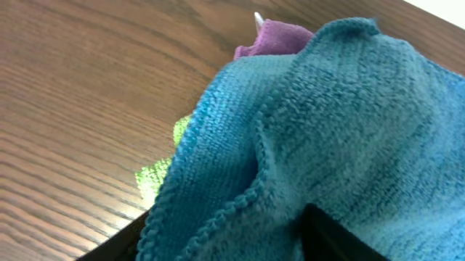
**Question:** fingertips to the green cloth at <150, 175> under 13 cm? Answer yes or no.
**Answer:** yes

